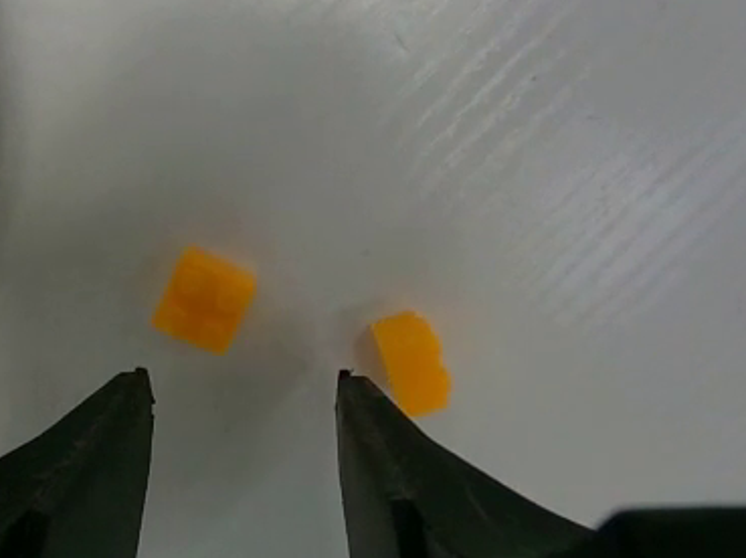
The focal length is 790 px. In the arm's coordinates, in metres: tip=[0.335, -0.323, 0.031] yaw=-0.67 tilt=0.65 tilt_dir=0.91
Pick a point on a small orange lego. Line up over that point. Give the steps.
Small orange lego: pixel (209, 296)
Where the gripper would land: (244, 360)
Offset right in the image ~ -0.006 m
Offset up in the image ~ 0.016 m
Image right, in the arm's axes = (cos(yaw), sin(yaw)) = (cos(-0.67), sin(-0.67)) = (0.784, -0.621)
Image up, in the arm's axes = (-sin(yaw), cos(yaw)) = (0.621, 0.784)
Move = offset right * image right + offset up * image up = -0.006 * (0.784, -0.621) + 0.016 * (0.621, 0.784) = (0.005, 0.016) m
New position = tip + move = (0.335, -0.323) + (0.005, 0.016) = (0.340, -0.307) m
Distance to move = sqrt(0.005**2 + 0.016**2) = 0.017 m
Lined up before moving (within 0.02 m)? 0.017 < 0.02, so yes
